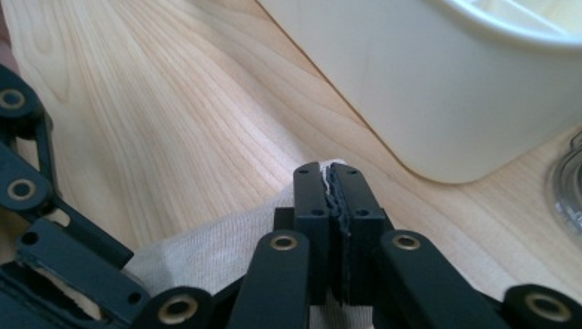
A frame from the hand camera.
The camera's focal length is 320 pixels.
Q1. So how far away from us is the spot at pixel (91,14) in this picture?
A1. Seen from the camera, the spot at pixel (91,14) lies at a depth of 22.2 centimeters.

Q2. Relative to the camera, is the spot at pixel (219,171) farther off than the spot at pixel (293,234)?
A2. yes

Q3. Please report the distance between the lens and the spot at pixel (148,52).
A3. From the lens, the spot at pixel (148,52) is about 19.6 centimeters away.

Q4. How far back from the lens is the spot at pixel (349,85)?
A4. The photo places the spot at pixel (349,85) at a depth of 15.6 centimeters.

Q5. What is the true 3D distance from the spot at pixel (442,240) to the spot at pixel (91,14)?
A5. The spot at pixel (442,240) and the spot at pixel (91,14) sit about 25.5 centimeters from each other.

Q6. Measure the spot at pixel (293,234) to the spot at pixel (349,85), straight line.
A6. The Euclidean distance from the spot at pixel (293,234) to the spot at pixel (349,85) measures 10.7 centimeters.

